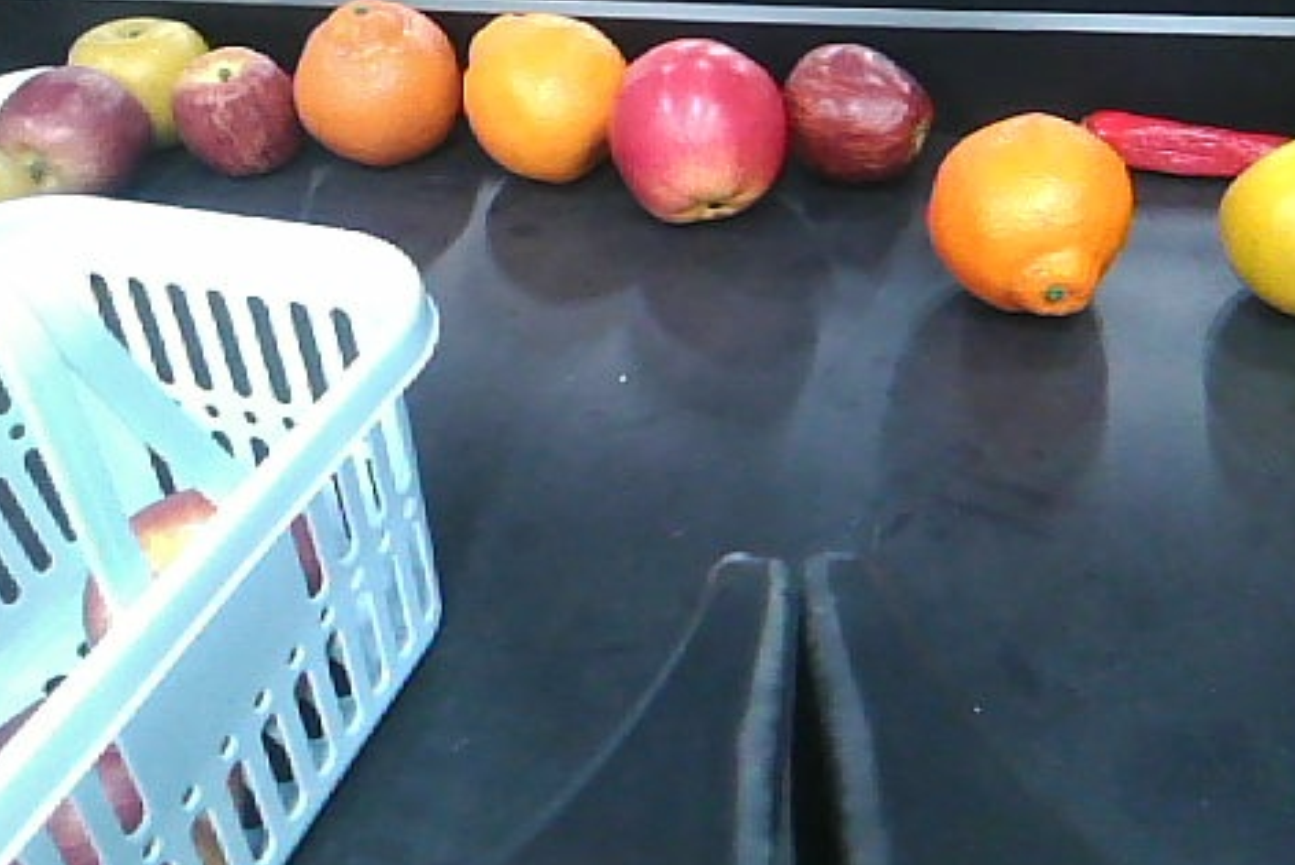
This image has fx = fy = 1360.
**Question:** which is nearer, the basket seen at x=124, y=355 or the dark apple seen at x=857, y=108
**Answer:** The basket, I think.

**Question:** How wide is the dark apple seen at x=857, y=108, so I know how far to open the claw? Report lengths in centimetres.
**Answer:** I'd put it at 7.6 cm.

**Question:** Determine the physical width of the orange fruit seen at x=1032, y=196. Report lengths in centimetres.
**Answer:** Approximately 8.8 cm.

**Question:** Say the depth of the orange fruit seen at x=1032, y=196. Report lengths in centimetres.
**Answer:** 59.6 cm from the camera.

